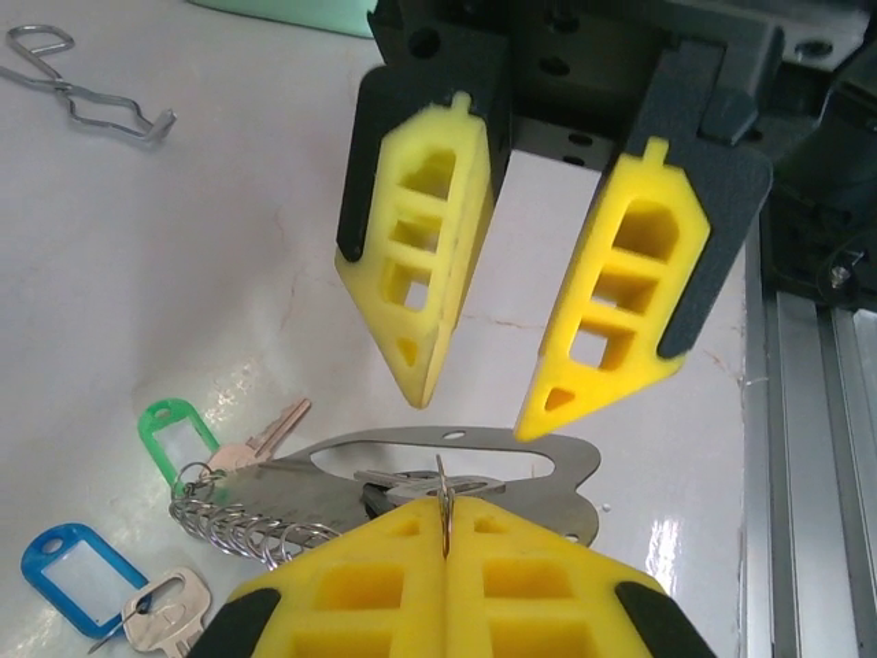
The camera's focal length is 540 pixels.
- To get my fingers lined up with the silver key at pixel [171, 627], which way and how far do I move sideways?
- left: 3.5 inches
- How far should the fingers shift up or down, in the wrist frame, to be in line with the silver key at pixel [171, 627]?
- down: 3.5 inches
- In a straight line, how far is the green tag at pixel [178, 439] from the fingertips?
- 6.4 inches
- How much does the wrist need to advance for the fingertips to be even with the silver key at pixel [171, 627]?
- 1.7 inches
